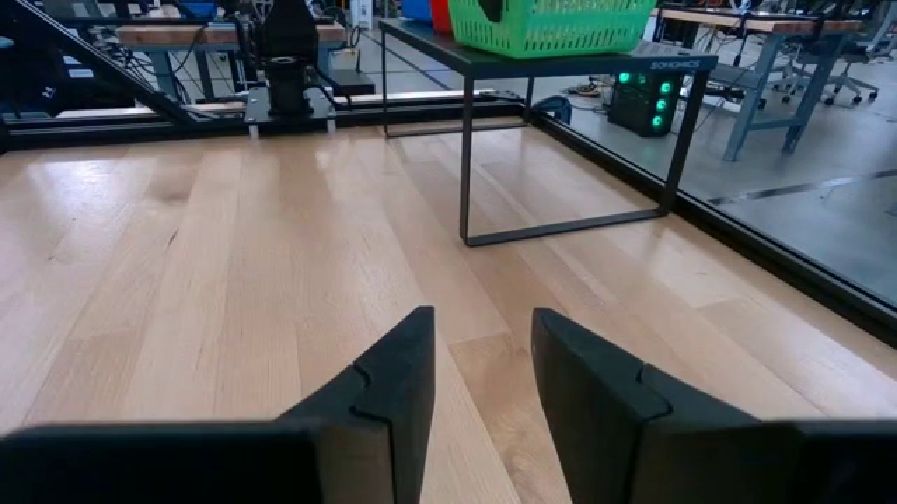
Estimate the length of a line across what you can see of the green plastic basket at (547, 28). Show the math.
Actual size ≈ 16.0 cm
Edge pixels: (453, 29), (644, 29)
Size in the image = 644 - 453 = 191 px
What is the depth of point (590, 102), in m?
3.95
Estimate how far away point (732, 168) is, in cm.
291.4
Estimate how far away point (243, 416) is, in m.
0.25
